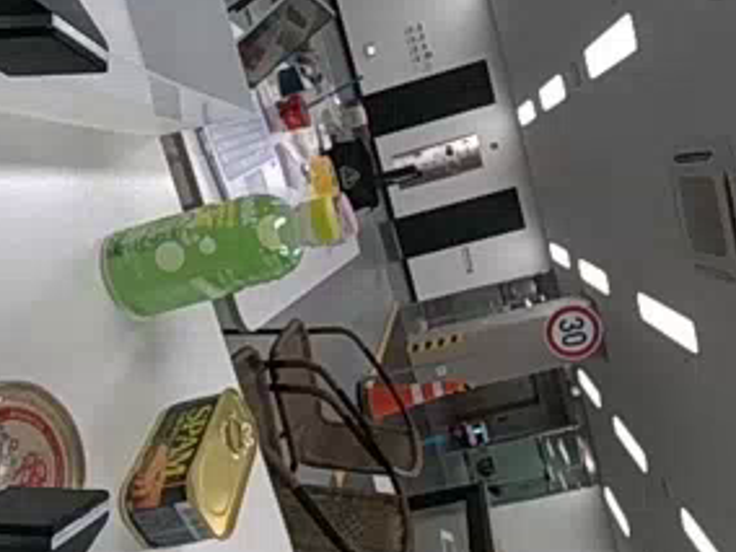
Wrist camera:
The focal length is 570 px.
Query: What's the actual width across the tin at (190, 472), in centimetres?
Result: Approximately 7.1 centimetres
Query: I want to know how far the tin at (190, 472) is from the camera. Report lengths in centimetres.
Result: Approximately 32.6 centimetres
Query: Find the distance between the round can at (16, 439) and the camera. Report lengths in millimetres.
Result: Approximately 236 millimetres
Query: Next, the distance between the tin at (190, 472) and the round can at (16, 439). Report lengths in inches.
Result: Approximately 4.3 inches
